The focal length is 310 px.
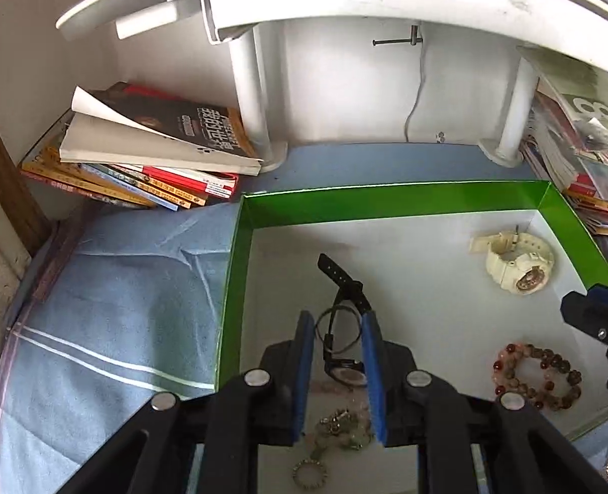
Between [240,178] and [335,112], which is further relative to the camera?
[335,112]

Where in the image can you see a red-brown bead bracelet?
(537, 377)

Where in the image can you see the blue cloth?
[110, 304]

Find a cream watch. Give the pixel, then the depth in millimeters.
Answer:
[519, 264], 199 millimeters

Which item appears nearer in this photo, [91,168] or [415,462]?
[415,462]

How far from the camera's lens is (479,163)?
1.189 feet

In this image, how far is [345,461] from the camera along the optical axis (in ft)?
0.525

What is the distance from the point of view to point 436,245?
25.7cm

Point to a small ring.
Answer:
(311, 475)

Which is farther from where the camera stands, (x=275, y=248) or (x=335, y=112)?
(x=335, y=112)

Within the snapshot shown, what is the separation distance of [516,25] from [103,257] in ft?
1.316

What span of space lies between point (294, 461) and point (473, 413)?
0.144 meters

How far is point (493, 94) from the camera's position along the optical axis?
350 mm

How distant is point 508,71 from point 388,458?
481 mm

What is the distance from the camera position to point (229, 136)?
13.43 inches

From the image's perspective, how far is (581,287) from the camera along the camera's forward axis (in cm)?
17.8

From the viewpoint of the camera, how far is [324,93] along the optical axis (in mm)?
383

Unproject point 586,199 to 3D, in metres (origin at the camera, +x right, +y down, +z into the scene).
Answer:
(0.323, -0.055, 0.243)

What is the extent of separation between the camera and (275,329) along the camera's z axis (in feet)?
0.735

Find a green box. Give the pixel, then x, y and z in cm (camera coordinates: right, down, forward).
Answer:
(386, 196), at (6.2, -3.8, 22.6)

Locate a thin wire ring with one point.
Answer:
(331, 329)

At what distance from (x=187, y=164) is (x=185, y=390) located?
0.670ft

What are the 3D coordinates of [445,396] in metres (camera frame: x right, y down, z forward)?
(0.035, 0.038, 0.065)
